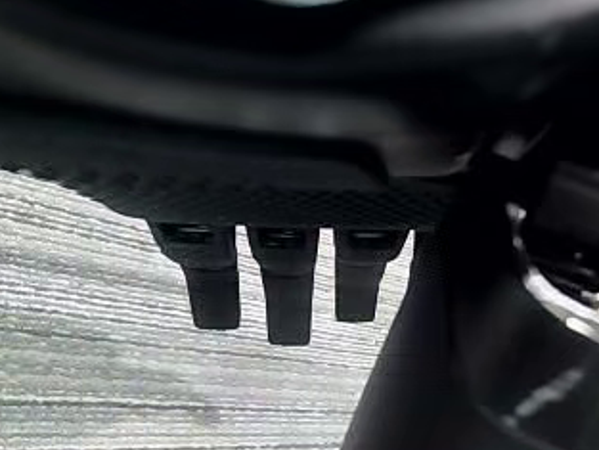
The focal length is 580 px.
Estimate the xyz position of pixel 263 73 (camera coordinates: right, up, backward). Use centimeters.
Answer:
(-0.3, 1.3, -5.5)

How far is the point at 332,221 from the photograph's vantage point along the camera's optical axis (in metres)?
0.083

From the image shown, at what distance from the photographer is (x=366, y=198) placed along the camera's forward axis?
2.88 inches

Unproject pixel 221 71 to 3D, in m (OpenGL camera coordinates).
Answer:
(-0.007, 0.013, -0.055)

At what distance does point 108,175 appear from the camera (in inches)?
2.72

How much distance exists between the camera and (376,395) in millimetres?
63

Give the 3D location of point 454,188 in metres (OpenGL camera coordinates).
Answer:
(0.018, 0.004, -0.067)

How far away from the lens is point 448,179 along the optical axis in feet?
0.214

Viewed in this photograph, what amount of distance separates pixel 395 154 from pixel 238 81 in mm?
17

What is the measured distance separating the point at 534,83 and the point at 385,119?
0.014 m

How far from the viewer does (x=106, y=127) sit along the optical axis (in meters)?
0.060

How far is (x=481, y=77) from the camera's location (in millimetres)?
54

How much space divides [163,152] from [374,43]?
0.024 metres

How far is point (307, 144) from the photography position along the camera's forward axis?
0.061 m

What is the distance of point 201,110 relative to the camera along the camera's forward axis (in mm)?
58

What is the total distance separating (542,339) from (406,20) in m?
0.029

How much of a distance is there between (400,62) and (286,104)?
0.036 ft
